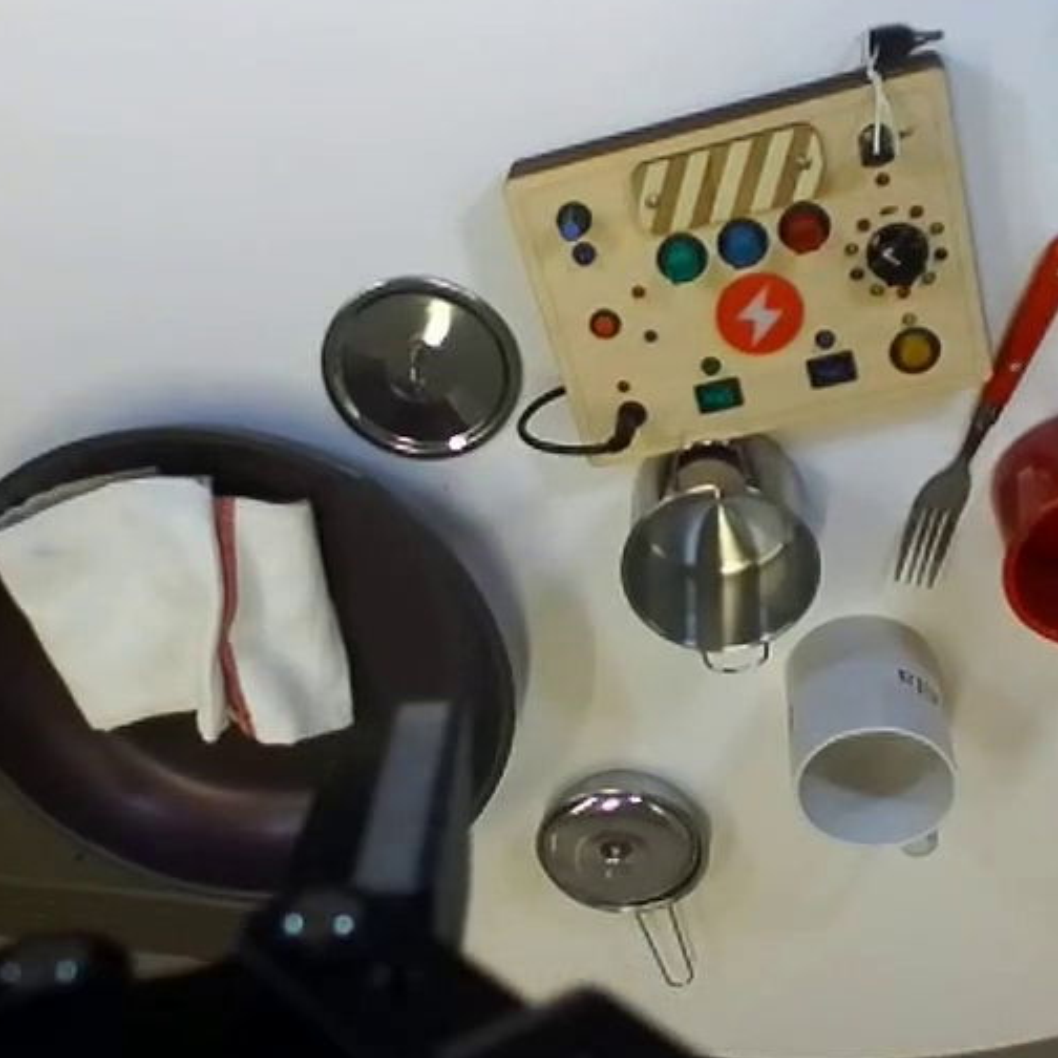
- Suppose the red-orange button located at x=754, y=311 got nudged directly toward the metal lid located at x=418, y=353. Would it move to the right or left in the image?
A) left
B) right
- A)
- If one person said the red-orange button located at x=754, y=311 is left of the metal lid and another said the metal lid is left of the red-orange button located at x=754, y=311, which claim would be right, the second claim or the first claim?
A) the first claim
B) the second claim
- B)
